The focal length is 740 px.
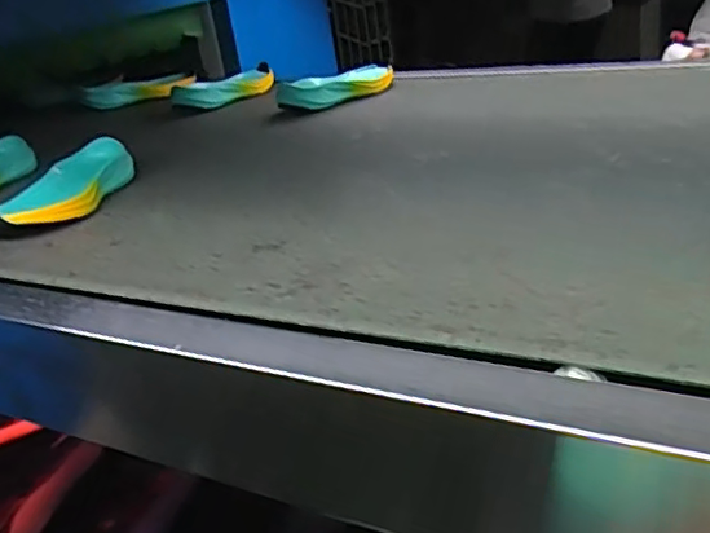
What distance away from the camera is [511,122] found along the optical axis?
0.842 meters

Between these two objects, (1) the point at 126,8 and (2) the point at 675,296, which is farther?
(1) the point at 126,8

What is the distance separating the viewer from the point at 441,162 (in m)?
0.735

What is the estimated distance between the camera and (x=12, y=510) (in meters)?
1.063

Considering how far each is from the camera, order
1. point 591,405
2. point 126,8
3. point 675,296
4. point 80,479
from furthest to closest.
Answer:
1. point 126,8
2. point 80,479
3. point 675,296
4. point 591,405

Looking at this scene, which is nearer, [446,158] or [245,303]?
[245,303]

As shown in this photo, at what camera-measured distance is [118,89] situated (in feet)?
4.486

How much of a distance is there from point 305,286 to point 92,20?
0.893 metres

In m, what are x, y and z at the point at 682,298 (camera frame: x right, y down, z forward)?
(0.186, 0.018, 0.417)

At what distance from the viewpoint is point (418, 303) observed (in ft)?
1.506

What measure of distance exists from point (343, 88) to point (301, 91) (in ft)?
0.194

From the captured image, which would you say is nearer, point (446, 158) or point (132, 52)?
point (446, 158)

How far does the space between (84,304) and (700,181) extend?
471 mm

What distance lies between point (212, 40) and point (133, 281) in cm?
91.3

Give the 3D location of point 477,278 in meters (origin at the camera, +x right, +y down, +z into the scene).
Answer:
(0.080, 0.008, 0.479)

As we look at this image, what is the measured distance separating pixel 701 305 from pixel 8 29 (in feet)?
3.375

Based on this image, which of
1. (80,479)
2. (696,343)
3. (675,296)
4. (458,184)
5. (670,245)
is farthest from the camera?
(80,479)

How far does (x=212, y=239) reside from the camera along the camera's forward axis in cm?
61.1

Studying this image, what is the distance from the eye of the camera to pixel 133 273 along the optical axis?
571 mm

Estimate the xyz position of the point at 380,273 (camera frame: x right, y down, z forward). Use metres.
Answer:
(0.018, 0.005, 0.507)

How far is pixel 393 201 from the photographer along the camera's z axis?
0.643 metres

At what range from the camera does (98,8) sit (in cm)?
119.4

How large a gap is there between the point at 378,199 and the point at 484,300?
22.4cm
